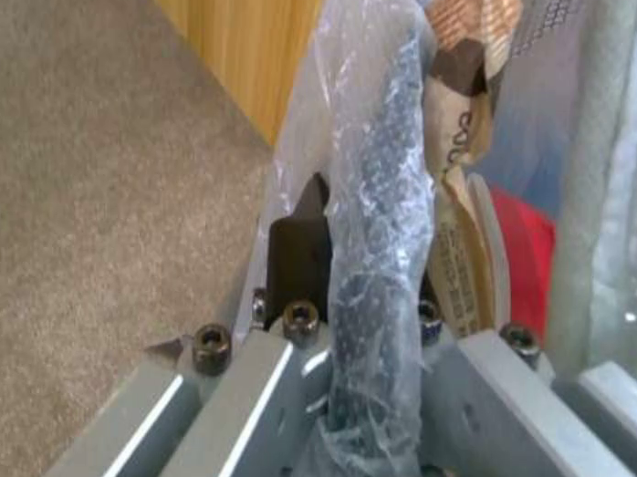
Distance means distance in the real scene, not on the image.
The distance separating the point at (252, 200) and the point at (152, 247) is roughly 4.6 in.
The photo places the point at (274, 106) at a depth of 20.7 in.
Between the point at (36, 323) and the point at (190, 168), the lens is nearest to the point at (36, 323).
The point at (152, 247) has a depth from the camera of 18.0 in.
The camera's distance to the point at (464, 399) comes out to 3.6 in.
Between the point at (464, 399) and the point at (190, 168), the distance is 18.4 in.
